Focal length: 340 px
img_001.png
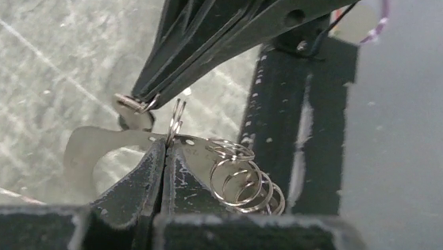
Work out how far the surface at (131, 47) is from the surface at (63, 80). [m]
Approx. 0.09 m.
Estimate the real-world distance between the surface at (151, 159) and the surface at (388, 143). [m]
Approx. 0.38 m.
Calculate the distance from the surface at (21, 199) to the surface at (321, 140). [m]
Approx. 0.33 m.
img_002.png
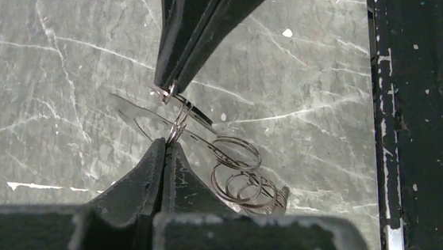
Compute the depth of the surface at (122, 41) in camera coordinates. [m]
Approx. 0.43 m.
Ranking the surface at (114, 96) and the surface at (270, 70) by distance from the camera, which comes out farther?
The surface at (114, 96).
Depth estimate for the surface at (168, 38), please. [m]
Approx. 0.15 m.
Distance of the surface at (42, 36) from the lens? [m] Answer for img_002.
Approx. 0.49 m.
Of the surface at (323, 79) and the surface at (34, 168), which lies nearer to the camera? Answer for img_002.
The surface at (323, 79).
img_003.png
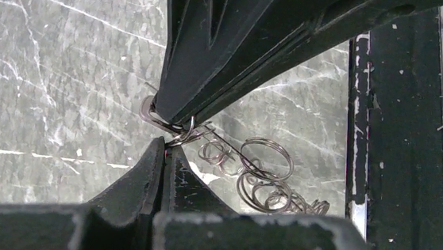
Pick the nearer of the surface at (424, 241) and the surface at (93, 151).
The surface at (424, 241).
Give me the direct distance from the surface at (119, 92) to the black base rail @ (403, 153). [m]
Approx. 0.26 m.
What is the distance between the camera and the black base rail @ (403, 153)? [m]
Approx. 0.28 m.
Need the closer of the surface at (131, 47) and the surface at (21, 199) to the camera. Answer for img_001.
The surface at (21, 199).
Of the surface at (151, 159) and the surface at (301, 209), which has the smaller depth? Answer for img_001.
The surface at (151, 159).
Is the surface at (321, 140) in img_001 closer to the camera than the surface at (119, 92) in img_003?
Nope.
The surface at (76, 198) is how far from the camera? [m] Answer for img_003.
Approx. 0.33 m.
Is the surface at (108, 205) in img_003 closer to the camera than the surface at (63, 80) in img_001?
Yep.
